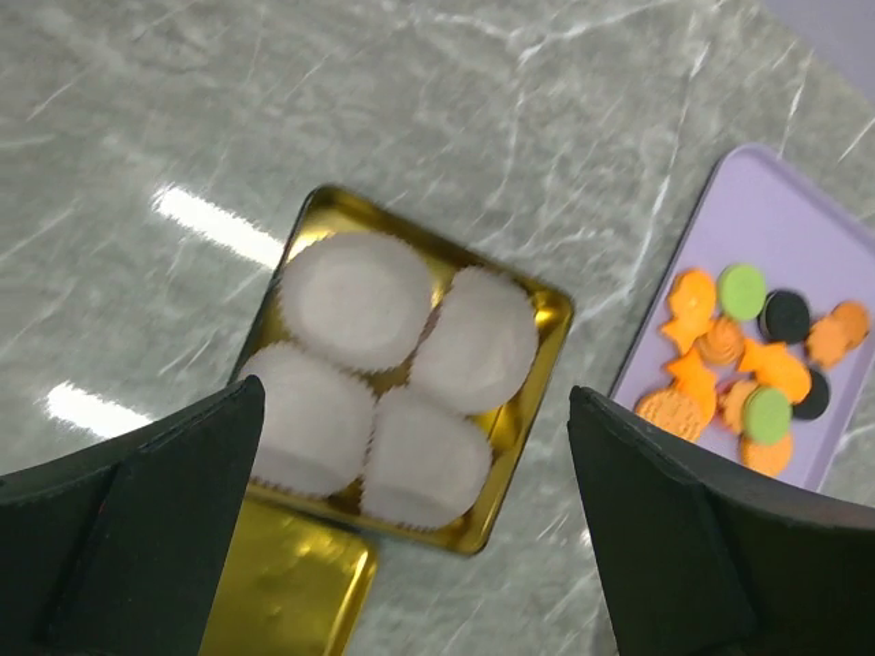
The distance from the gripper fingertips to the lime green cookie at pixel x=743, y=290 is what? Use metres.
approx. 0.365m

Am I to the right of the orange cookie at pixel x=666, y=409, meaning I should slide left? True or false?
false

How much do the fingers need to go left or right to get in line with the lilac tray at pixel x=763, y=217? Use metres.
right by 0.267m

Is the gold tin at pixel x=332, y=211 within a radius of 0.1m around the gripper fingertips? True or false?
false

